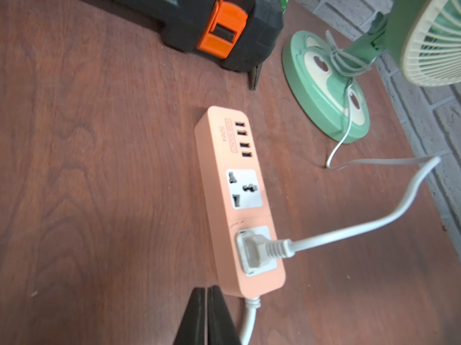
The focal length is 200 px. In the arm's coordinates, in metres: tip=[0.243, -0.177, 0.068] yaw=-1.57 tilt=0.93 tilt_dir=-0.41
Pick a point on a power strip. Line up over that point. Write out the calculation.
Power strip: at (238, 210)
Spot straight below the gripper: (169, 277)
Offset right in the picture ~ 0.046 m
Offset up in the picture ~ 0.047 m
Picture right, in the arm's axes = (cos(yaw), sin(yaw)) = (cos(-1.57), sin(-1.57)) = (0.001, -1.000)
Picture up, in the arm's axes = (-sin(yaw), cos(yaw)) = (1.000, 0.001)
Move = offset right * picture right + offset up * picture up = 0.046 * (0.001, -1.000) + 0.047 * (1.000, 0.001) = (0.047, -0.046) m
New position = tip + move = (0.243, -0.177) + (0.047, -0.046) = (0.290, -0.223) m
Length of the move = sqrt(0.047**2 + (-0.046)**2) = 0.066 m
Lined up already (within 0.02 m)? 0.066 >= 0.02, so no
